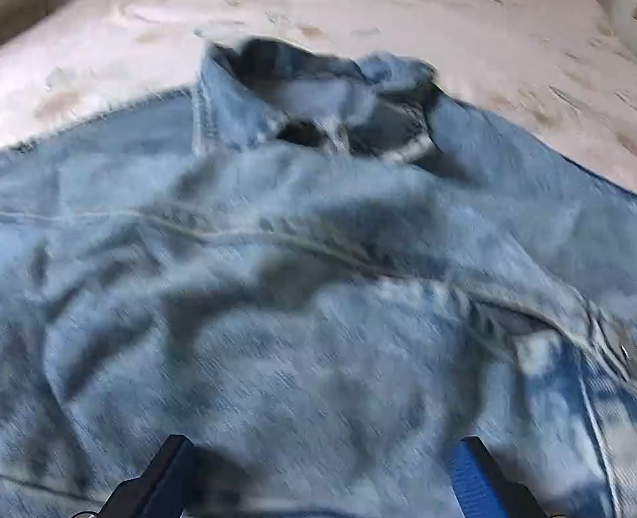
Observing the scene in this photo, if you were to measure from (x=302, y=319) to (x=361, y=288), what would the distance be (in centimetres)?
2.1

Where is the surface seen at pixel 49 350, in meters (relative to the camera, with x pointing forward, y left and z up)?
(0.111, 0.089, -0.026)

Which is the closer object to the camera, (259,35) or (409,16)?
(259,35)

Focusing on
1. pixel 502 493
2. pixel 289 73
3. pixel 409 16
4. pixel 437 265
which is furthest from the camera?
pixel 409 16

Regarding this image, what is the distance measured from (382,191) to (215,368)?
0.08 m

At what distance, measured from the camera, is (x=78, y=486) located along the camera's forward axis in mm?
89

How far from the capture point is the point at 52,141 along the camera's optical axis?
0.828 ft

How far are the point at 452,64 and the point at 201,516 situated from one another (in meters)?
0.47

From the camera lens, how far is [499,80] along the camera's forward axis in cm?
38.7

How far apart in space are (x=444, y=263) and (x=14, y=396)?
0.15m

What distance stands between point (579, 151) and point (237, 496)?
0.35 meters

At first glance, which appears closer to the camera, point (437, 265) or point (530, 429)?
point (530, 429)

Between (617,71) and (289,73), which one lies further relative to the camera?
(617,71)

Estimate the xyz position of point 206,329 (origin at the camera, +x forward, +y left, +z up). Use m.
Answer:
(0.116, 0.033, -0.020)

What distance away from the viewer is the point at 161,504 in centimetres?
7.3

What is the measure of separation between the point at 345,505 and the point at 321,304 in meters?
0.06

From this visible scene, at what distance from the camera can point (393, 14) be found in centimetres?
56.0

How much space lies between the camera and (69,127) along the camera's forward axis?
0.878 ft

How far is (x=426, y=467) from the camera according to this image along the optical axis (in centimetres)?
9.5

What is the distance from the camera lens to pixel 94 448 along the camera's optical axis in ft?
0.31

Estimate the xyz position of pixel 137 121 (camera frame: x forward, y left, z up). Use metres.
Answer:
(0.261, 0.127, 0.103)

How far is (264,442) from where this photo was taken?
9.8 centimetres

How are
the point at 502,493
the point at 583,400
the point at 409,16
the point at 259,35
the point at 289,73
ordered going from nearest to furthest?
the point at 502,493
the point at 583,400
the point at 289,73
the point at 259,35
the point at 409,16
